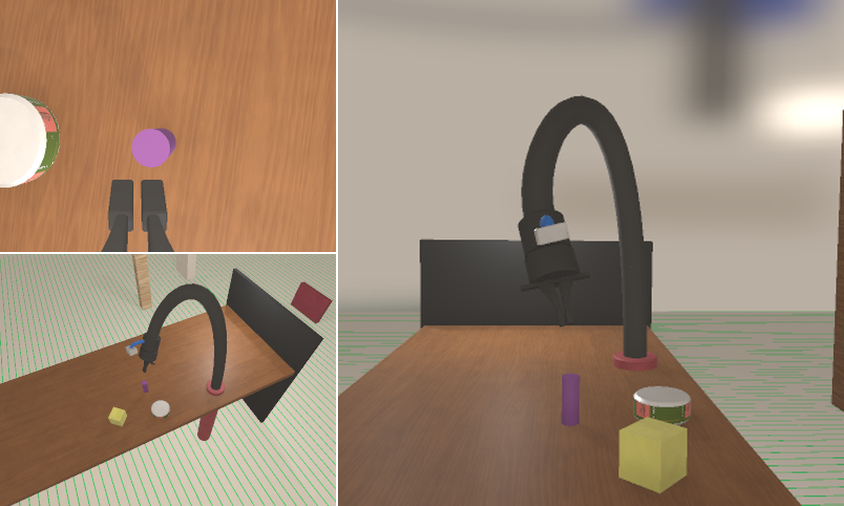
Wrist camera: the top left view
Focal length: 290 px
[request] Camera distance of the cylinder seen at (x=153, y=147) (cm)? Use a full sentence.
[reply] The cylinder seen at (x=153, y=147) lies at roughly 19.3 cm from the camera.
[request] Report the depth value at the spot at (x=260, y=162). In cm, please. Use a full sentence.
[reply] The spot at (x=260, y=162) is at a depth of 25.7 cm.
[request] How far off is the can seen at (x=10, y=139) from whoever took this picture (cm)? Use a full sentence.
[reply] In camera coordinates, the can seen at (x=10, y=139) has a depth of 23.7 cm.
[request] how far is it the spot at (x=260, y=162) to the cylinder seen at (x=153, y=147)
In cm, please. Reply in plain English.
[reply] Straight-line distance, the spot at (x=260, y=162) to the cylinder seen at (x=153, y=147): 10.6 cm.
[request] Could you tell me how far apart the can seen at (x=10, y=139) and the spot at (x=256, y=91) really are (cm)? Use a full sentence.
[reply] In the real scene, the can seen at (x=10, y=139) and the spot at (x=256, y=91) are separated by 21.5 cm, point to point.
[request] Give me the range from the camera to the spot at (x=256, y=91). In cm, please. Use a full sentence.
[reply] In camera coordinates, the spot at (x=256, y=91) has a depth of 25.7 cm.
